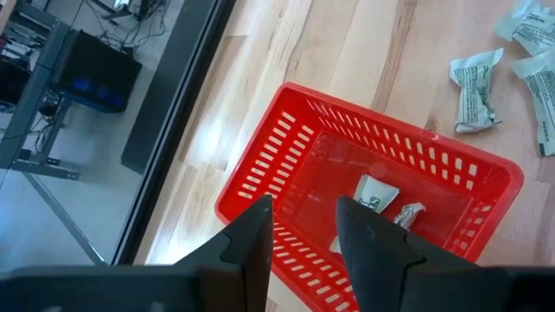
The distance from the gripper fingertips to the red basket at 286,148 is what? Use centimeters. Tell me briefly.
roughly 12.2 cm

